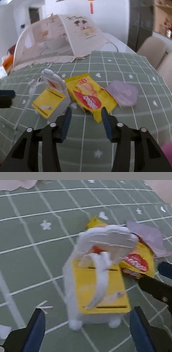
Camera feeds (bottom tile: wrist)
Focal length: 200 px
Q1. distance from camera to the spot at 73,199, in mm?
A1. Roughly 306 millimeters from the viewpoint.

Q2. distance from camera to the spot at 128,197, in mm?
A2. Roughly 390 millimeters from the viewpoint.

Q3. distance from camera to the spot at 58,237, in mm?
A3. Roughly 247 millimeters from the viewpoint.

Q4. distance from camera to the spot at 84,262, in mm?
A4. Roughly 193 millimeters from the viewpoint.

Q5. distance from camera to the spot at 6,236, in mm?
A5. Roughly 215 millimeters from the viewpoint.

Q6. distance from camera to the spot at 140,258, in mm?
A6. Roughly 263 millimeters from the viewpoint.

